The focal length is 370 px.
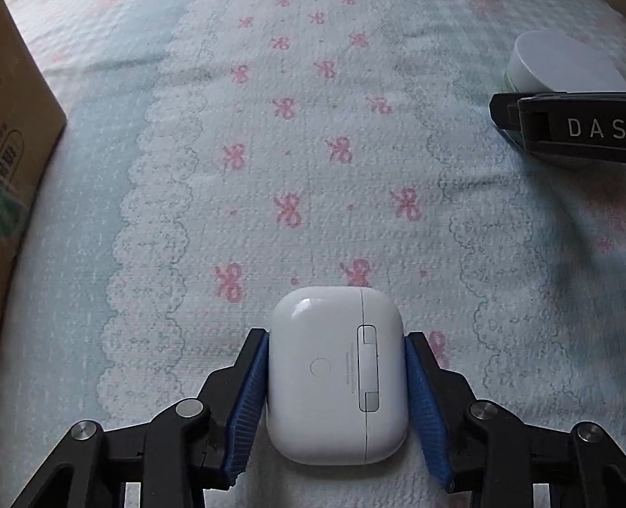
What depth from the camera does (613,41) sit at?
0.208 meters

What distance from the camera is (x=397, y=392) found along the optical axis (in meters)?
0.100

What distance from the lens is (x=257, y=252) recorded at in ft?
0.456

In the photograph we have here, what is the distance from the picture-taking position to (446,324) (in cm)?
12.2

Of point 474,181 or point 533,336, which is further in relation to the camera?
point 474,181

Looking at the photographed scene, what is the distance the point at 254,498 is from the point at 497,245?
0.129m

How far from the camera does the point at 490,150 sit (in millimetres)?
154

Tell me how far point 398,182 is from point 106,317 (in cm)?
13.3

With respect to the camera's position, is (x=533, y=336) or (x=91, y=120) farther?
(x=91, y=120)

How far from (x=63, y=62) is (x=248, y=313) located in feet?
0.869

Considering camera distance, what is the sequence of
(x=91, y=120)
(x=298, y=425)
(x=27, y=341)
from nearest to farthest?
(x=298, y=425) → (x=27, y=341) → (x=91, y=120)

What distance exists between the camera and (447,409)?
2.98 inches

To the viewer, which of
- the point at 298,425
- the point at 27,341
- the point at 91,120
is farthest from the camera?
the point at 91,120

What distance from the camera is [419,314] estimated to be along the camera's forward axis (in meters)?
0.125

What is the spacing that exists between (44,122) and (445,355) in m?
0.239

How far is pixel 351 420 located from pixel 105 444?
65 mm

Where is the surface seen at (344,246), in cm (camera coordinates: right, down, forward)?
(1.2, -0.3, 13.8)

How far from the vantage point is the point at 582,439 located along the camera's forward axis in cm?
5.7

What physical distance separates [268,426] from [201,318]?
47 millimetres

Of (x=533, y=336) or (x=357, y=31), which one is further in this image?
(x=357, y=31)

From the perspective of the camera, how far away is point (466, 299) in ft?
0.411

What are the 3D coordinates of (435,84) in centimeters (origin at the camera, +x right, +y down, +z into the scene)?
(6.5, -9.2, 17.7)

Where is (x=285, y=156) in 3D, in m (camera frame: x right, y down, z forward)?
(-0.012, -0.043, 0.158)
